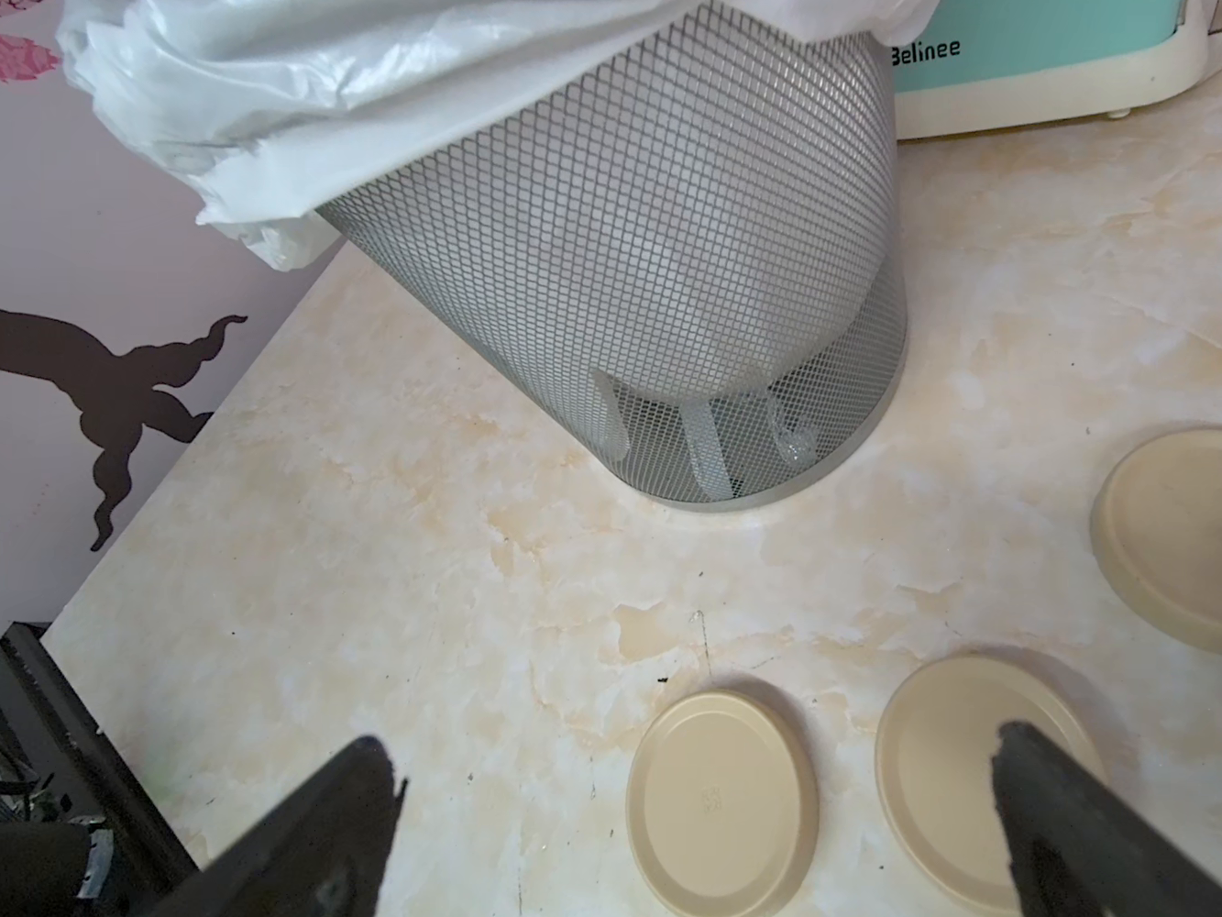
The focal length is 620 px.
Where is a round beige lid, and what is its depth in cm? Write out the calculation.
Position in the image: (719, 797)
Opposite edges: (626, 809), (817, 809)
Size in pixels = 817 - 626 = 191 px
Physical size ≈ 8.9 cm
Depth = focal length × physical size / size in pixels = 620 × 8.9 / 191 = 28.9 cm
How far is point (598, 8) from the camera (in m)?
0.126
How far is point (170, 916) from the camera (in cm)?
6.3
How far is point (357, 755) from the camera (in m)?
0.088
